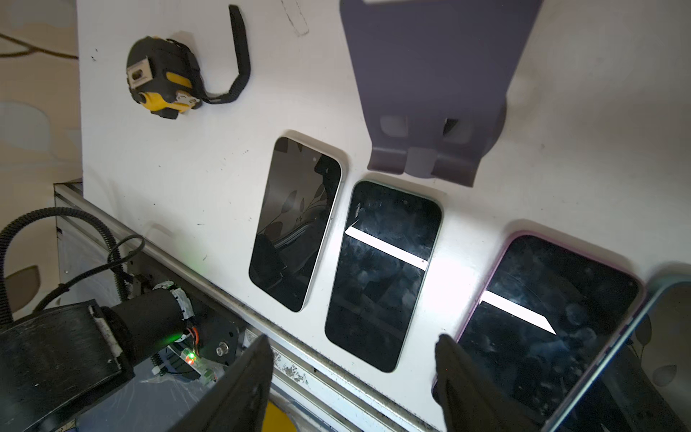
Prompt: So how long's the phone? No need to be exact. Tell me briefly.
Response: Best guess, 145 mm.

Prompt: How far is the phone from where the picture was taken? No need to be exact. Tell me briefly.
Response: Roughly 196 mm from the viewpoint.

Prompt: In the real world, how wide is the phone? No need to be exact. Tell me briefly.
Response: Looks like 69 mm.

